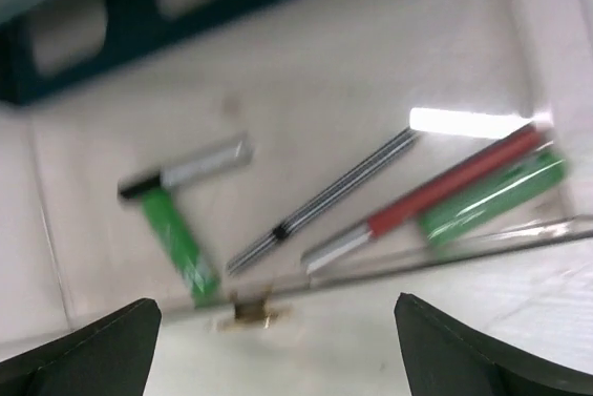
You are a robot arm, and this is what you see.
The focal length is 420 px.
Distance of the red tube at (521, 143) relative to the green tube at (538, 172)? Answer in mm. ~17 millimeters
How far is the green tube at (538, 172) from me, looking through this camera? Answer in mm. ~187 millimeters
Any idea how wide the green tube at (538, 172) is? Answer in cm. ~1.9 centimeters
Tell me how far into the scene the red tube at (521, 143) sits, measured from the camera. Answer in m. ~0.193 meters
